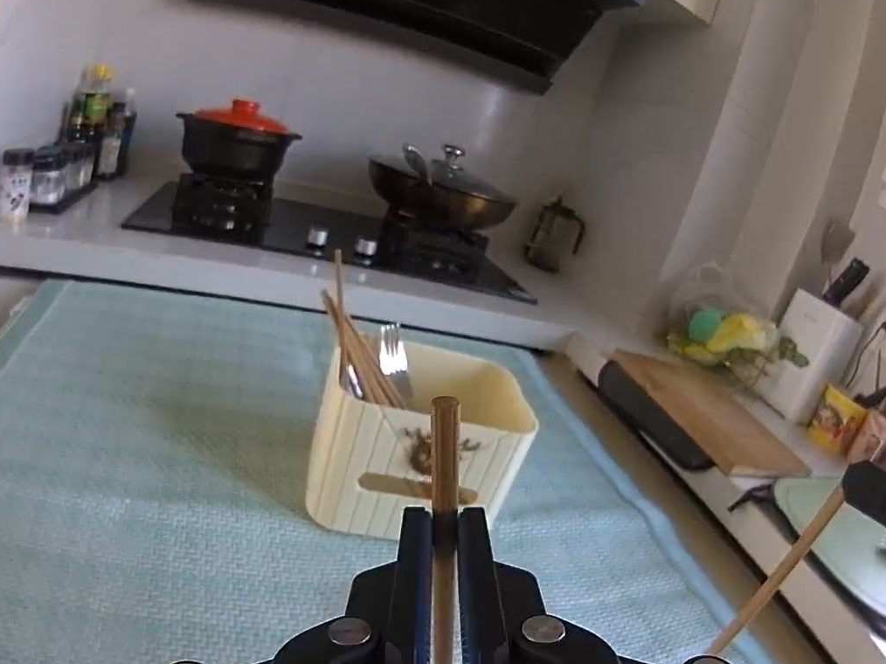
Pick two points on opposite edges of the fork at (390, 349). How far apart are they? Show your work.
Real size ~ 6.1 cm
Edges: (386, 324), (399, 392)
Apparent size = sqrt((399 - 386)**2 + (392 - 324)**2) = 69 px
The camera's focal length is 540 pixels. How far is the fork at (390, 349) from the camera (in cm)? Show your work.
Distance from the camera = focal length * real size / apparent size = 540 * 6.1 / 69 = 47.7 cm
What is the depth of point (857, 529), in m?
0.542
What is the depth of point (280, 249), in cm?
80.5
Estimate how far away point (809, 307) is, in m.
0.871
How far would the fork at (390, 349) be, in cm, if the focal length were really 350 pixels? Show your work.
Distance from the camera = focal length * real size / apparent size = 350 * 6.1 / 69 = 30.9 cm
